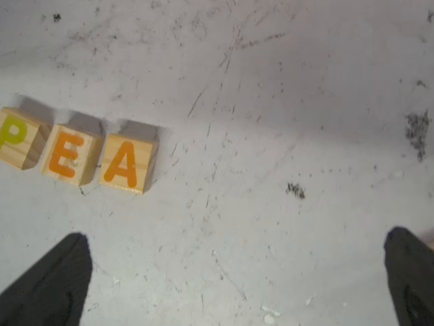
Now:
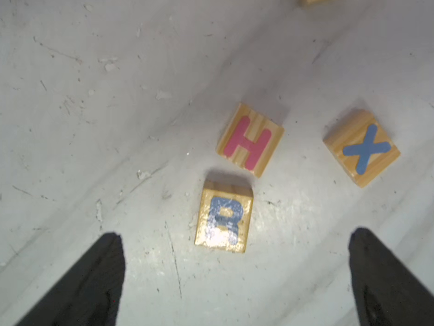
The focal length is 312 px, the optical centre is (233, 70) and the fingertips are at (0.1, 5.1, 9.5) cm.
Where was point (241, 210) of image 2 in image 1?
out of view
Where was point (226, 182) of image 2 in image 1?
out of view
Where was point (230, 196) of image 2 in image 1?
out of view
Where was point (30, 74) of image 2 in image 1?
[195, 283]
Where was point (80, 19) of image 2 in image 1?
[260, 257]
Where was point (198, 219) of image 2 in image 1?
out of view
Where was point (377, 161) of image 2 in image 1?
out of view
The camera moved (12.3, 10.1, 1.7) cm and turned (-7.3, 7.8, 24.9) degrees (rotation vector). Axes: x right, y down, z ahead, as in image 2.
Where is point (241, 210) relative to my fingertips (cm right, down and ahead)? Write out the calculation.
Same point in image 1: out of view, so can't triangulate
Depth by eye ≈ 17.6 cm
Right of the camera ≈ 0.5 cm
Down from the camera ≈ 7.4 cm
Offset = (right, down, depth) - fingertips = (0.5, 7.4, 17.6) - (0.1, 5.1, 9.5) = (0.4, 2.3, 8.1) cm
If I closed now, would that point be between the fingertips? no
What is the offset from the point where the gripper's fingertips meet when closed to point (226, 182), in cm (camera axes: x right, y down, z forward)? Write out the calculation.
Same point in image 1: out of view, so can't triangulate
Depth by eye ≈ 19.1 cm
Right of the camera ≈ -0.5 cm
Down from the camera ≈ 6.4 cm
Offset = (right, down, depth) - fingertips = (-0.5, 6.4, 19.1) - (0.1, 5.1, 9.5) = (-0.6, 1.3, 9.6) cm
If I closed now, would that point be between the fingertips? no
